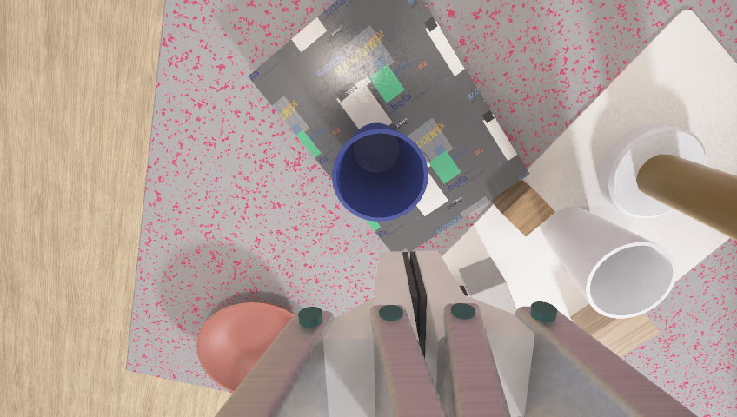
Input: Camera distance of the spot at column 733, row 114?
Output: around 366 mm
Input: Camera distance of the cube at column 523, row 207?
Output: around 359 mm
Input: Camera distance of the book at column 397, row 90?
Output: around 333 mm
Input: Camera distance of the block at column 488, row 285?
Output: around 378 mm
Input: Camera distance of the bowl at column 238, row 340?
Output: around 451 mm
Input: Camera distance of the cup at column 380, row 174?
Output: around 351 mm
